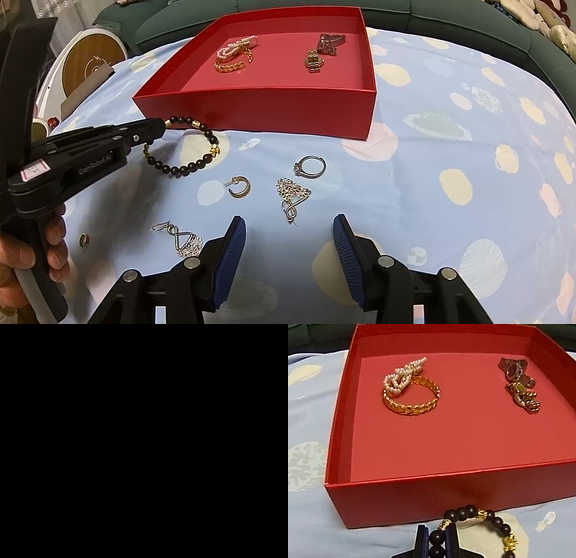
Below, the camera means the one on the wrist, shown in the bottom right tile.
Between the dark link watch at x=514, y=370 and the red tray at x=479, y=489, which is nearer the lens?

the red tray

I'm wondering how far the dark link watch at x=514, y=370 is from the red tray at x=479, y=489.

approximately 191 mm

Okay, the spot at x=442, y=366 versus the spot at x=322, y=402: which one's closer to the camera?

the spot at x=322, y=402

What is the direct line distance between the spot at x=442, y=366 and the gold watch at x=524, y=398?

approximately 107 mm

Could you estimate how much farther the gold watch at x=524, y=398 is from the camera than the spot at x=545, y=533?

approximately 97 mm

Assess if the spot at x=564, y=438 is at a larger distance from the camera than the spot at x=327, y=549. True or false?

true

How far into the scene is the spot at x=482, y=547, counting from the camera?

approximately 150 mm

